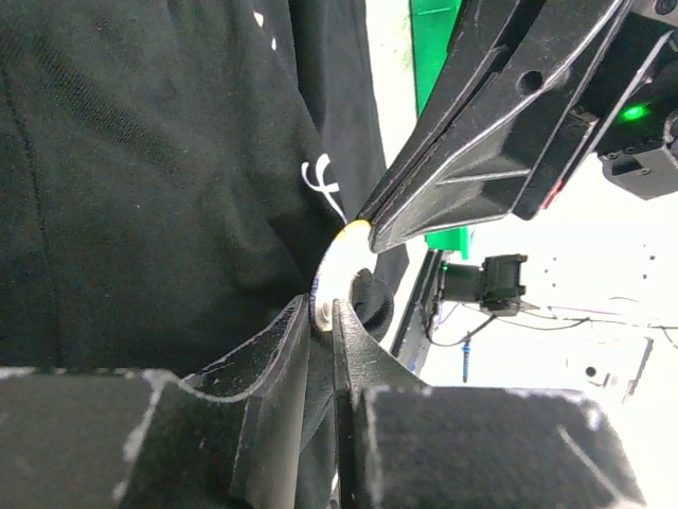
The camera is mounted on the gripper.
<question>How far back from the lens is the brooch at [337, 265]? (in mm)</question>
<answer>Approximately 146 millimetres.</answer>
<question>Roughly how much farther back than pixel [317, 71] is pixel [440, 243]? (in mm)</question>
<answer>354 millimetres.</answer>
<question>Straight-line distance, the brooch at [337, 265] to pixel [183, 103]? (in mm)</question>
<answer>My estimate is 74 millimetres.</answer>
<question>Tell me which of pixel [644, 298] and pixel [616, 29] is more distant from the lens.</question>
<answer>Pixel [644, 298], I'd say.</answer>
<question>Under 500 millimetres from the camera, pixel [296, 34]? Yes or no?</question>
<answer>yes</answer>
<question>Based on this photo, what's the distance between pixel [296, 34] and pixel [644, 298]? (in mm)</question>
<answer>896 millimetres or so.</answer>
